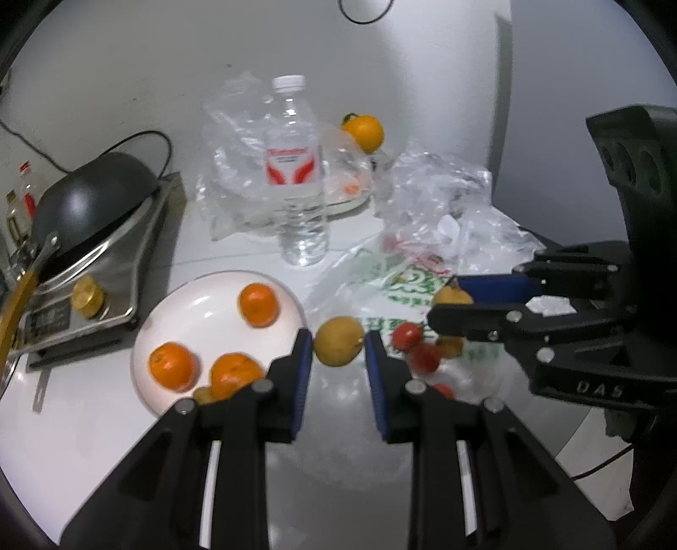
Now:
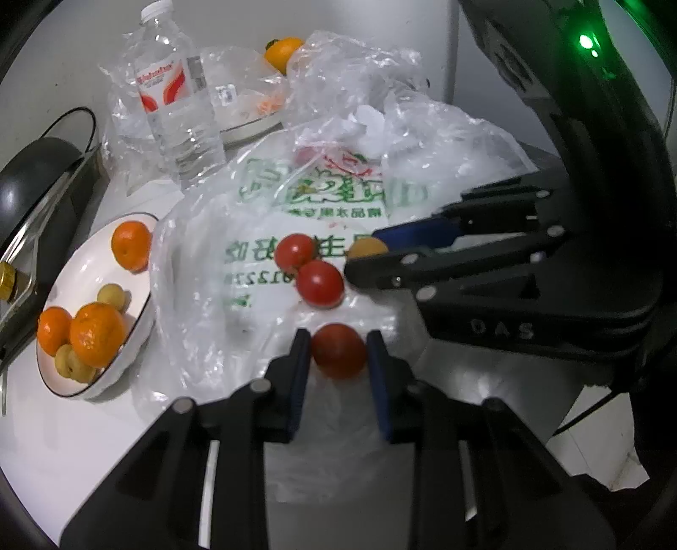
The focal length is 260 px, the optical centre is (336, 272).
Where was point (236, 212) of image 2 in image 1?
[346, 292]
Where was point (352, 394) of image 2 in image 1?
hidden
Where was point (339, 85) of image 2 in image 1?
[431, 196]
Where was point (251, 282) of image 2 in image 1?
hidden
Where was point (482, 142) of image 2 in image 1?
[529, 252]
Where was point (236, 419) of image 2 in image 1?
on the gripper
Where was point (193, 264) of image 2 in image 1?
hidden
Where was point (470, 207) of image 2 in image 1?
moved
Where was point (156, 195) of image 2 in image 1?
[251, 252]
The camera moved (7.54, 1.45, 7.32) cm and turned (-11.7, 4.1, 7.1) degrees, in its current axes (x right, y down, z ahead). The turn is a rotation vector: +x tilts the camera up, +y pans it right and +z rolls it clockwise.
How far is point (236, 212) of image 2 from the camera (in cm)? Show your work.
In image 1: (346, 292)
Lens distortion: too large to triangulate
Estimated depth ≈ 19.7 cm
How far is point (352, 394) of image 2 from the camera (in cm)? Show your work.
In image 1: hidden, so can't triangulate
Estimated depth ≈ 11.9 cm
